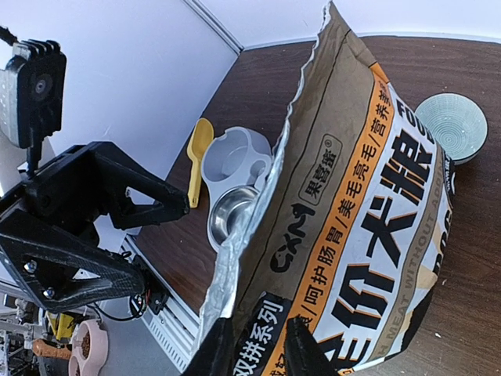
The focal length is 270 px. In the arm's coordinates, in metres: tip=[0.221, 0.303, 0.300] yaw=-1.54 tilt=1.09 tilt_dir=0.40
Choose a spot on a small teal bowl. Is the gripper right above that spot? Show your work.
Small teal bowl: pixel (455, 119)
Going straight down, the gripper lands at: (321, 327)
Gap right in the picture ~ 0.178 m
Gap up in the picture ~ 0.234 m
Picture right, in the arm's axes = (cos(yaw), sin(yaw)) = (cos(-1.54), sin(-1.54)) = (0.031, -1.000)
Picture up, in the arm's axes = (-sin(yaw), cos(yaw)) = (1.000, 0.031)
Move = gap right * picture right + gap up * picture up = 0.178 * (0.031, -1.000) + 0.234 * (1.000, 0.031) = (0.240, -0.171) m
New position = tip + move = (0.221, 0.303) + (0.240, -0.171) = (0.461, 0.132) m
Distance to move = sqrt(0.240**2 + (-0.171)**2) = 0.295 m
Lined up (within 0.02 m)? 0.295 >= 0.02, so no
